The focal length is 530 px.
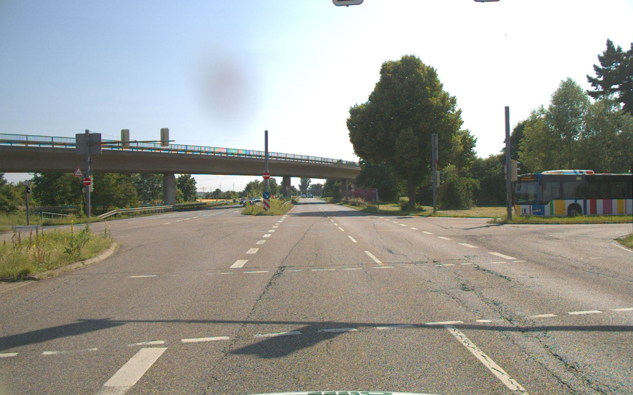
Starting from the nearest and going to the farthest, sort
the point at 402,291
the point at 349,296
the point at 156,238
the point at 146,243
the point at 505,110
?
the point at 349,296
the point at 402,291
the point at 146,243
the point at 156,238
the point at 505,110

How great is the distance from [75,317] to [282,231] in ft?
55.2

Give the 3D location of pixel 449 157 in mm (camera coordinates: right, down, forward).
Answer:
(11897, -3268, 49673)

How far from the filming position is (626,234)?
67.8ft

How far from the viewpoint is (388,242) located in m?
17.8

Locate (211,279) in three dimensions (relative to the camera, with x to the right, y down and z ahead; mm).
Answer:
(-2045, 1516, 9899)

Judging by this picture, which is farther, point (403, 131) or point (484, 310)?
point (403, 131)

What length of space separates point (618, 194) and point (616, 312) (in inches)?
1243

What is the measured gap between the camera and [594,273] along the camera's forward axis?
34.7 ft

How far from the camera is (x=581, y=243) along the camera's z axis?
56.3 feet

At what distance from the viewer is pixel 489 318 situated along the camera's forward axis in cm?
679

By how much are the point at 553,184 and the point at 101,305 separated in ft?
103

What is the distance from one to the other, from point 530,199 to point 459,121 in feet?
62.0

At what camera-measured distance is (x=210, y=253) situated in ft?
47.5

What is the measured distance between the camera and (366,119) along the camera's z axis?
172ft

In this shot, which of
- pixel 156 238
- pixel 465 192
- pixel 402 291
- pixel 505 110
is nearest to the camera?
pixel 402 291

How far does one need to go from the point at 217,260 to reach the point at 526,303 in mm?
7345

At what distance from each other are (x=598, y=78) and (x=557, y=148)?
21.6 meters

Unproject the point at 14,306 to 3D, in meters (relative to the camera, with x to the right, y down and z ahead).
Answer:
(-4.30, 1.50, 7.45)

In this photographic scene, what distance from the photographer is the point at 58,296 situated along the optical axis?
26.8 ft

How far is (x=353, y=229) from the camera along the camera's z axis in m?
24.8

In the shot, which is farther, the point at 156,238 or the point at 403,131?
the point at 403,131

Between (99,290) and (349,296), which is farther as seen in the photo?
(99,290)
